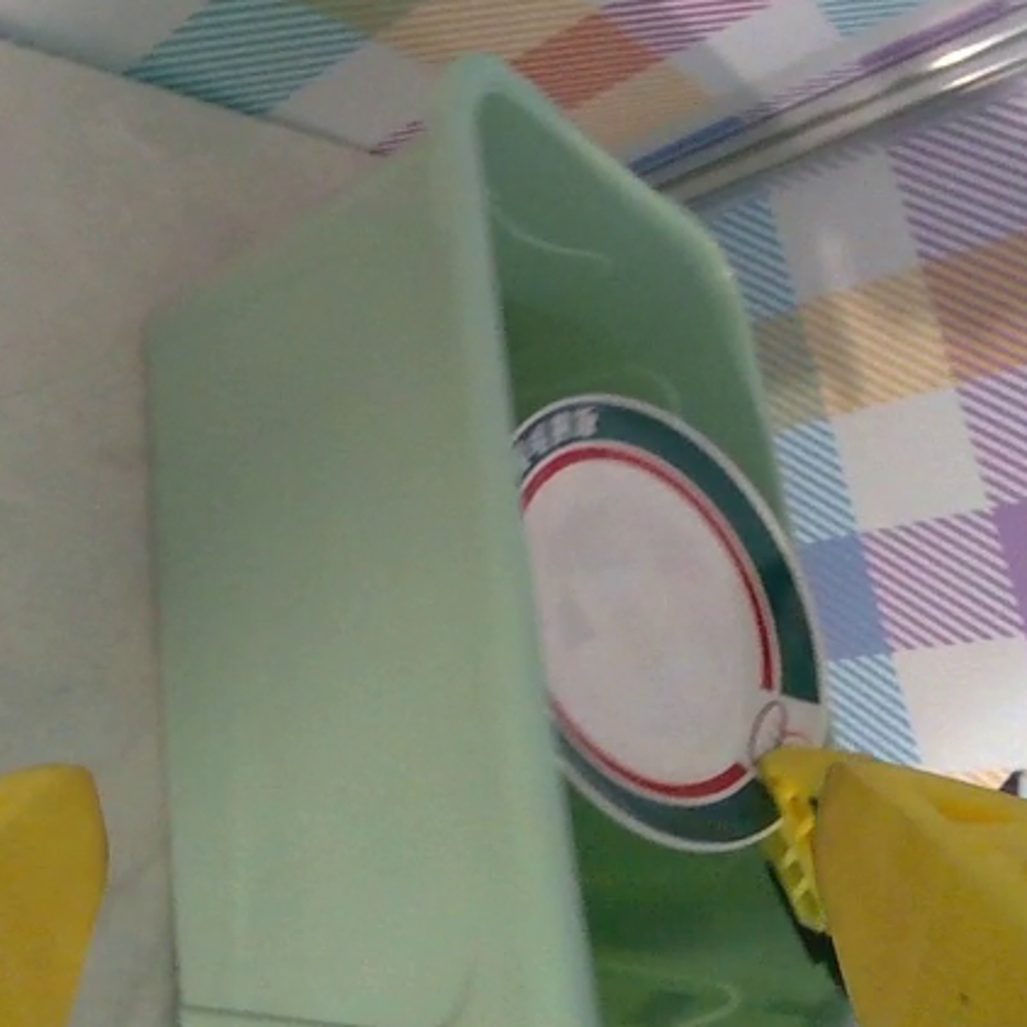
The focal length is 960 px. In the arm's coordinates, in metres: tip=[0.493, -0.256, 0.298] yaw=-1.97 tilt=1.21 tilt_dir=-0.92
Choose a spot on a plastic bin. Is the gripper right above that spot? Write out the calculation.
Plastic bin: at (380, 874)
Where the gripper would land: left of the image
Error right in the image: about 0.157 m
Error up in the image: about 0.011 m
Image right, in the arm's axes = (cos(yaw), sin(yaw)) = (cos(-1.97), sin(-1.97)) = (-0.389, -0.921)
Image up, in the arm's axes = (-sin(yaw), cos(yaw)) = (0.921, -0.389)
Move = error right * image right + error up * image up = 0.157 * (-0.389, -0.921) + 0.011 * (0.921, -0.389) = (-0.051, -0.149) m
Goal = tip + move = (0.493, -0.256) + (-0.051, -0.149) = (0.442, -0.405) m
Distance to move = sqrt((-0.051)^2 + (-0.149)^2) = 0.157 m
Lined up (within 0.02 m)? 0.157 >= 0.02, so no
